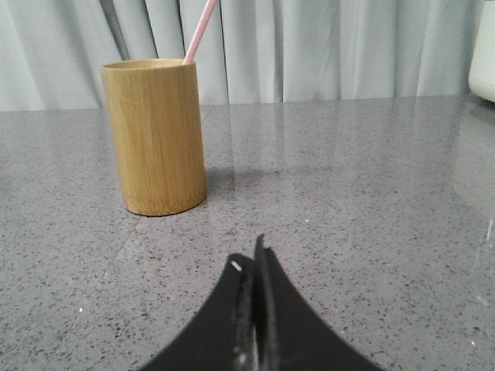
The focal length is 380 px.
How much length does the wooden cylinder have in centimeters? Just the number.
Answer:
15.1
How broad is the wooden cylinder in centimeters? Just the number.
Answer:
7.5
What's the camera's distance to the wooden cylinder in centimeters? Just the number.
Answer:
30.3
